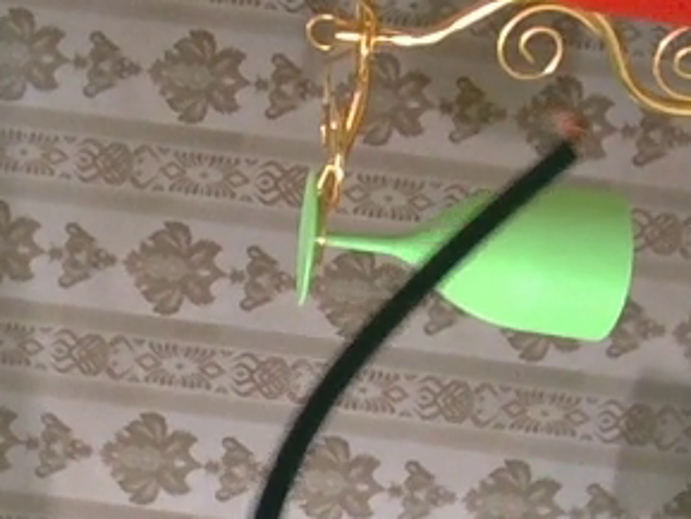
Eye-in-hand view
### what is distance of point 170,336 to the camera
26.6in

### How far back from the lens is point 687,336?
27.6in

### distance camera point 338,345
26.9in

